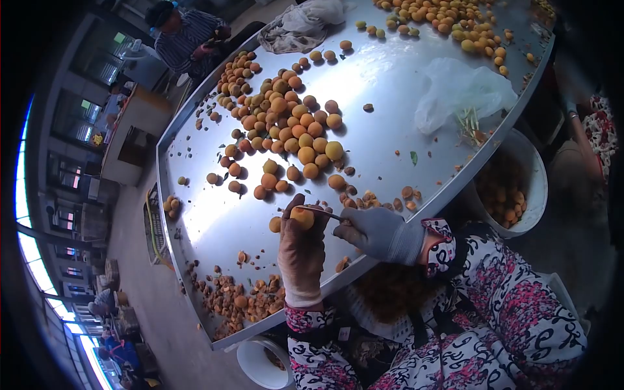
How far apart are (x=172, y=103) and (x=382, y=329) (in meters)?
3.331

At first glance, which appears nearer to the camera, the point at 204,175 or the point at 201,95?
the point at 204,175

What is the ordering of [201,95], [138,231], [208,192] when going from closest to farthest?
[208,192]
[201,95]
[138,231]

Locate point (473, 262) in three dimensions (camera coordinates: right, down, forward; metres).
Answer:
(0.212, 0.087, 0.206)

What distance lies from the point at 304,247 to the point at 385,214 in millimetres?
126

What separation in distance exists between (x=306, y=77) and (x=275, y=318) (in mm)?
697

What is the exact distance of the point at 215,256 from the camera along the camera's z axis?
54.6 cm

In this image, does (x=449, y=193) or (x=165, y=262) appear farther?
(x=165, y=262)

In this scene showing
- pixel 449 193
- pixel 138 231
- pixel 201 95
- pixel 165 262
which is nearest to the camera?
pixel 449 193

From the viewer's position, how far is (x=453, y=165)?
0.361 metres

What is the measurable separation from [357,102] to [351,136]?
10.5cm

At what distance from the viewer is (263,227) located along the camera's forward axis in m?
0.499

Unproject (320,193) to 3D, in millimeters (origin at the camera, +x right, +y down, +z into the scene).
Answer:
(0, -14, 468)

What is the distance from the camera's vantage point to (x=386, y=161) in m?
0.418

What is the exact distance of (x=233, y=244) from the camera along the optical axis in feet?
1.726

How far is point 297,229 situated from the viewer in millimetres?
281

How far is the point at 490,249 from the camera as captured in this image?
0.204 meters

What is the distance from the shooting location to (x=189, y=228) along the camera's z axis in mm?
619

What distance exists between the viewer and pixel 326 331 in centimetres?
29.1

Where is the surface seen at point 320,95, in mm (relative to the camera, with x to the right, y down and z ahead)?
(0, -301, 523)

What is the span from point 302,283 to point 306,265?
30 millimetres

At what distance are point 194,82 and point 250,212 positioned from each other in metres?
0.984

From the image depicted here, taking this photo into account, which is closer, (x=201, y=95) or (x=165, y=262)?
(x=201, y=95)
